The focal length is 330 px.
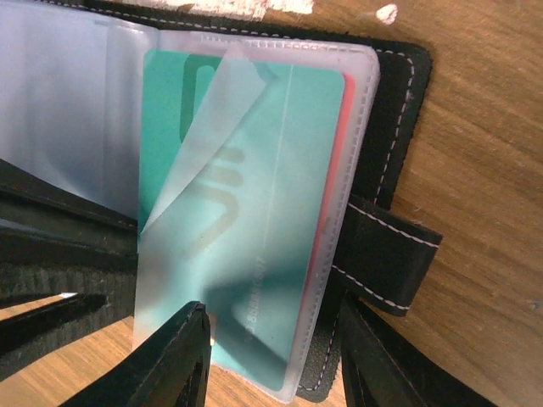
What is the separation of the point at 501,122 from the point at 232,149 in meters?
0.063

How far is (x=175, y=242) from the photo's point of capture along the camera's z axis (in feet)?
0.311

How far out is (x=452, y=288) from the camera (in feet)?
0.285

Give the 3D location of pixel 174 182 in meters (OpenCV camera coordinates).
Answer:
(-0.027, -0.006, 0.090)

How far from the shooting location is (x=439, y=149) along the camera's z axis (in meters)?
0.081

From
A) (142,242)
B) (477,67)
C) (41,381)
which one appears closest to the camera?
(477,67)

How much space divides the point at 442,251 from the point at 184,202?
0.070 meters

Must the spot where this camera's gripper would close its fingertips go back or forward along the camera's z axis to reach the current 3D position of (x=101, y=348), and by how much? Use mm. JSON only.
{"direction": "forward", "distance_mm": 43}

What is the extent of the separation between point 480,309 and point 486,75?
58mm

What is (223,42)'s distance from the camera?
77 millimetres

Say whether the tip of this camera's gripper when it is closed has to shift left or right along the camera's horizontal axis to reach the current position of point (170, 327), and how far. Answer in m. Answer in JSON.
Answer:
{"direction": "left", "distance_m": 0.024}

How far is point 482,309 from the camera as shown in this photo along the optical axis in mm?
86

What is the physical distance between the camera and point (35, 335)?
8.6 centimetres

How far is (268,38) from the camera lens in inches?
2.89

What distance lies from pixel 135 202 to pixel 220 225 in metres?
0.035

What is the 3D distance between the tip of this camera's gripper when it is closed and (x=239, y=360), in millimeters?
16

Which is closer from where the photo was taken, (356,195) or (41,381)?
(356,195)

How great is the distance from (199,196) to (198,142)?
1.4 centimetres

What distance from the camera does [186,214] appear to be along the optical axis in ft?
0.299

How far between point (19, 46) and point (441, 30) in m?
0.123

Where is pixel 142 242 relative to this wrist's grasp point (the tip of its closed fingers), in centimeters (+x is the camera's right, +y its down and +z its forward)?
(-4.0, -2.2, 0.5)

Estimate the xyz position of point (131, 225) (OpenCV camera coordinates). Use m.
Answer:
(-0.043, 0.006, 0.102)

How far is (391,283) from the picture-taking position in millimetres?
77

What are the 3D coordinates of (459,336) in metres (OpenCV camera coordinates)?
(0.051, 0.036, 0.089)

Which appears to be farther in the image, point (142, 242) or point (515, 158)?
point (142, 242)

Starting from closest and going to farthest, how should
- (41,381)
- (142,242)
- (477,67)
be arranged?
1. (477,67)
2. (142,242)
3. (41,381)

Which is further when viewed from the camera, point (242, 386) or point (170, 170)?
point (242, 386)
